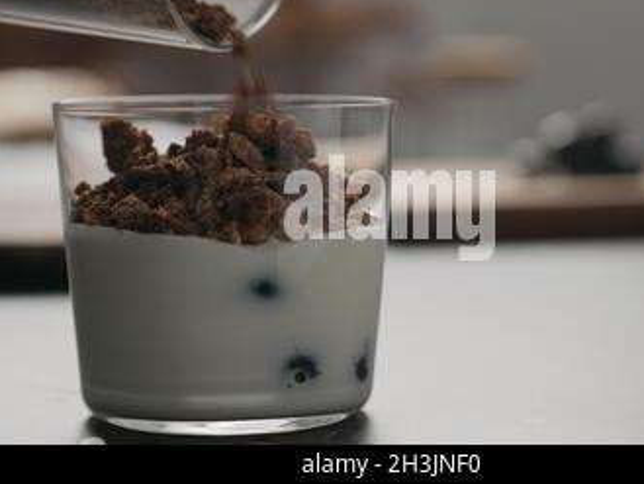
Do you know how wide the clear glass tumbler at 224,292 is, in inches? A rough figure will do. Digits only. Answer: 4
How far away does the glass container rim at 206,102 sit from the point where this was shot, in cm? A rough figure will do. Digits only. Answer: 68
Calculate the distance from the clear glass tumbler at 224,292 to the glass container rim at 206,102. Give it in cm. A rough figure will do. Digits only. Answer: 5
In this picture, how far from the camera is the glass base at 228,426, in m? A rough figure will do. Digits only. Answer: 0.66
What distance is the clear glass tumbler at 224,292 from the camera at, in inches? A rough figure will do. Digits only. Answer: 26
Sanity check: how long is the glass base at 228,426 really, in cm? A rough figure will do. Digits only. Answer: 6
